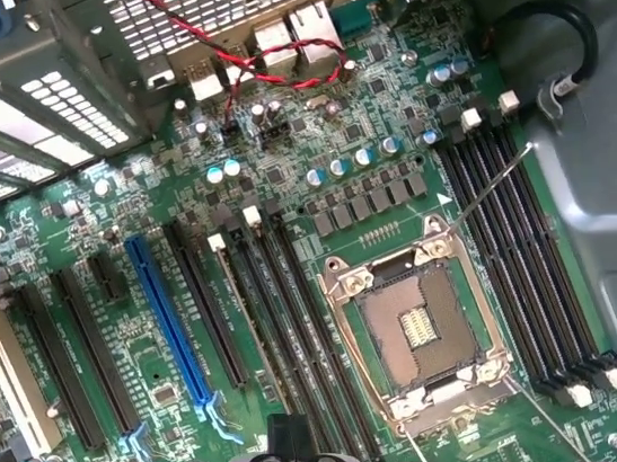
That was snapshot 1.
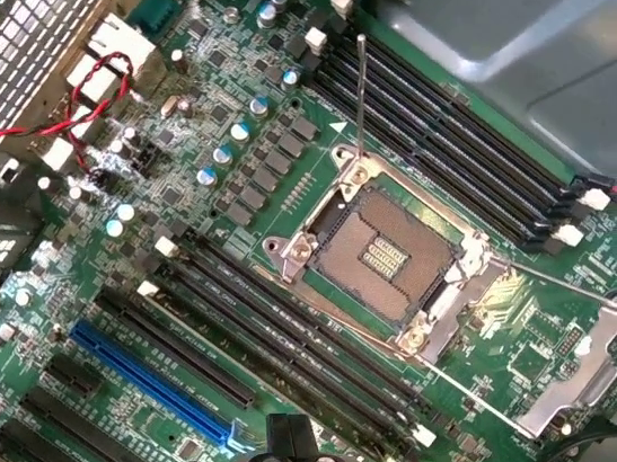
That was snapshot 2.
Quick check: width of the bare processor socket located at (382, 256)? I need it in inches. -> Around 2.3 inches across.
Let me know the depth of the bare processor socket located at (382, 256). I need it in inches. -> The depth is 8.6 inches.
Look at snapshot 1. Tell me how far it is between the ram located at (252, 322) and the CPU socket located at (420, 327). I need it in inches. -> Approximately 3.5 inches.
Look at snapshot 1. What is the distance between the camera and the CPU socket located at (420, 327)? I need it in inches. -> The camera is 9.1 inches from the CPU socket located at (420, 327).
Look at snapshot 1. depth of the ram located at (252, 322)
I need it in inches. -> It's about 9.0 inches away.
